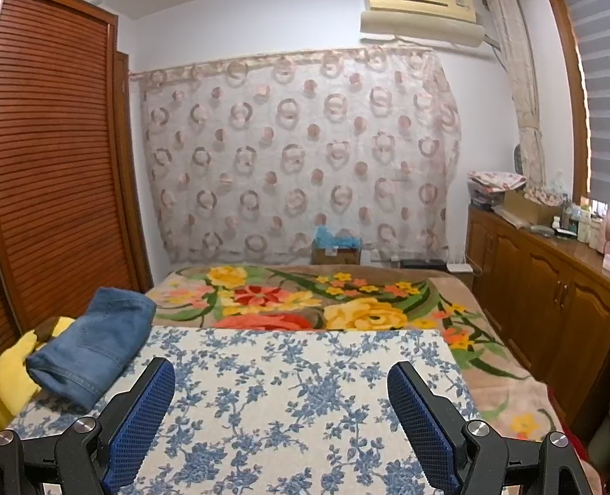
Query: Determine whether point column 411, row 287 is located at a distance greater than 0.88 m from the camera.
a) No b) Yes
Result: b
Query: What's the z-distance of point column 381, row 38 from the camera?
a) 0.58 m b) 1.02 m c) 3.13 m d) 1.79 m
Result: d
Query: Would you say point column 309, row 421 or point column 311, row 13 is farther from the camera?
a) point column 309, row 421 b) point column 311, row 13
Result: b
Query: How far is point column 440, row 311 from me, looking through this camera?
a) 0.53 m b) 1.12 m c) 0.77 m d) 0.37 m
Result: b
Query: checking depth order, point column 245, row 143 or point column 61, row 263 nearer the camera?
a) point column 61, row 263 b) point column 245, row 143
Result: a
